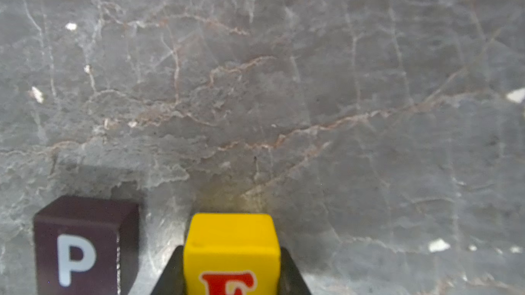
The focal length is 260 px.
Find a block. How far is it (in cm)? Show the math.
Location: (232, 246)
Endpoints: (184, 273), (279, 274)
Span in pixels = √((279 − 184)² + (274 − 273)²) = 95 px
Physical span ≈ 2.9 cm
Distance from the camera = focal length × physical span ÷ span in pixels = 260 × 2.9 ÷ 95 = 7.9 cm
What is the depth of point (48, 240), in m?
0.084
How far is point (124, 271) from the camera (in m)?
0.089
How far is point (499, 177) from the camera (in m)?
0.087
